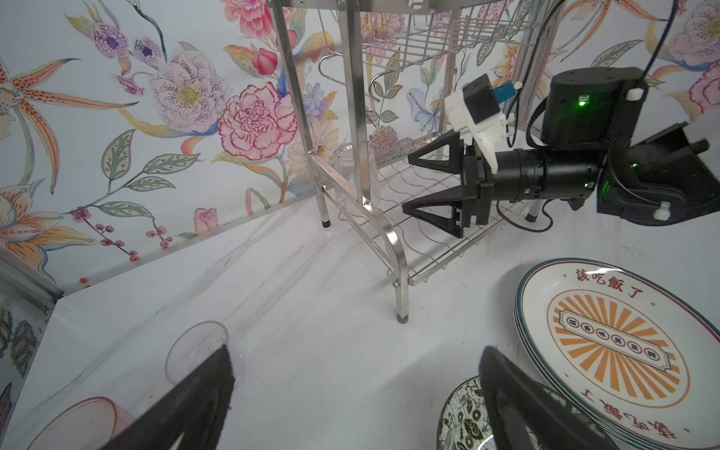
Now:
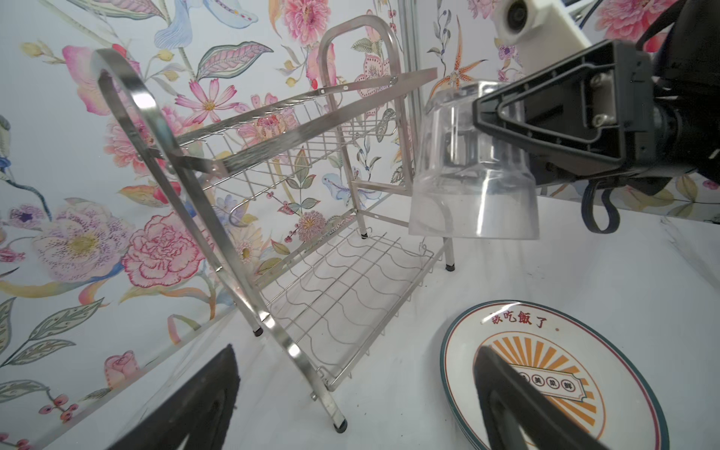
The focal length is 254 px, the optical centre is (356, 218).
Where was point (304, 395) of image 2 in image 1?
[369, 286]
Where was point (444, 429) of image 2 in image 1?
[506, 350]
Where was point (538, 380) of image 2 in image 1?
[618, 340]
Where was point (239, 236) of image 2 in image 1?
[318, 131]
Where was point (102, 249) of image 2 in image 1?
[203, 106]
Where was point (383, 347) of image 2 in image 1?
[449, 269]
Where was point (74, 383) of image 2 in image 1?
[171, 220]
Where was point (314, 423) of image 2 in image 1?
[378, 309]
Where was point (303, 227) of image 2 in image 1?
[376, 140]
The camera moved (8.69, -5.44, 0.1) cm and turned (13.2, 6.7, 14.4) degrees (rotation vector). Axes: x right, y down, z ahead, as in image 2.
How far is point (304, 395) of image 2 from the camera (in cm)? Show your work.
Match in image 1: (369, 286)
Lens distortion: small, but non-square pixels can throw off triangulation
Depth by eye ≈ 36.1 cm
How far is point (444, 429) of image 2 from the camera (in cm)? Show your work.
Match in image 1: (506, 350)
Lens distortion: small, but non-square pixels can throw off triangulation
Depth by eye ≈ 29.4 cm
